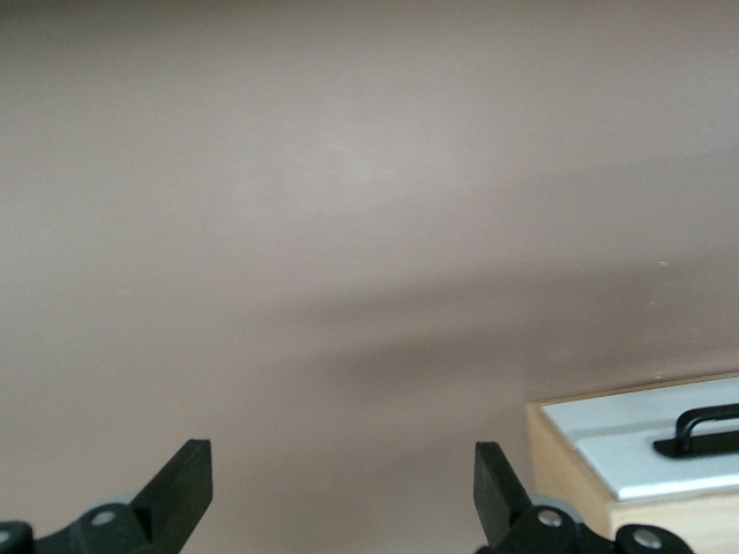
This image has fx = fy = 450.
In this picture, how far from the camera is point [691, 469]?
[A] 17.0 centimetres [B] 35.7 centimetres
B
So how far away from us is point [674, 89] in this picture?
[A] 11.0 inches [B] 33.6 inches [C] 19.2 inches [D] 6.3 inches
C
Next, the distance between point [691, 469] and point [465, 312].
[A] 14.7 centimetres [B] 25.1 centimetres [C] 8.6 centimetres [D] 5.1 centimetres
B
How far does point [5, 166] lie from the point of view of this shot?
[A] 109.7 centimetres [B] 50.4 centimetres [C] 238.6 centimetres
B
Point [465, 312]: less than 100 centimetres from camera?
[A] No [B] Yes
B
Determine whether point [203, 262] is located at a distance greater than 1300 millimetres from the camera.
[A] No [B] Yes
A
